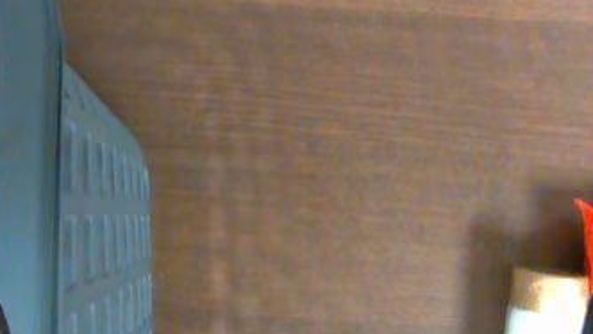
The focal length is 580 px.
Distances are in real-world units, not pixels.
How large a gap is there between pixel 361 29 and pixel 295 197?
0.456ft

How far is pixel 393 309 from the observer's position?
42.5cm

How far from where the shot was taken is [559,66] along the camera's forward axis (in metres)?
0.437

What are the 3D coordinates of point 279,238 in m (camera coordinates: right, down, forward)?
(-0.012, 0.052, 0.432)

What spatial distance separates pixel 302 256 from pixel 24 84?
0.294 meters

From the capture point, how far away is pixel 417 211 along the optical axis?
16.95 inches

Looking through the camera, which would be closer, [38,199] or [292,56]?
[38,199]

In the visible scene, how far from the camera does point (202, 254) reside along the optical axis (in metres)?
0.432

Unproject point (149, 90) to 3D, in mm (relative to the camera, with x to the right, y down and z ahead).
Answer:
(-113, -60, 444)

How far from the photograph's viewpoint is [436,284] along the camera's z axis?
0.425 meters

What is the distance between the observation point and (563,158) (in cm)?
43.1

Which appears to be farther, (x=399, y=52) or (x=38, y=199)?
(x=399, y=52)

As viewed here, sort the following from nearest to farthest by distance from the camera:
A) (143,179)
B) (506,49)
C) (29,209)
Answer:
(29,209), (143,179), (506,49)

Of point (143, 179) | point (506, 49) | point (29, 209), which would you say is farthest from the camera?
point (506, 49)

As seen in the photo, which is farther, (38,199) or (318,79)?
(318,79)

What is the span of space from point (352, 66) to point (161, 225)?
18.7 cm

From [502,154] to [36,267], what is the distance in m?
0.357

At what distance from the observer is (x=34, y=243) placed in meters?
0.157

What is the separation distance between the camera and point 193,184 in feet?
1.433

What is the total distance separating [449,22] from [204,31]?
0.191m

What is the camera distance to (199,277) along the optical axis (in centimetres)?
43.1

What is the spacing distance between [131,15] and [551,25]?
1.076 feet

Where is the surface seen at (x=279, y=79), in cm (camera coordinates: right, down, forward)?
(-1.3, -6.8, 44.2)
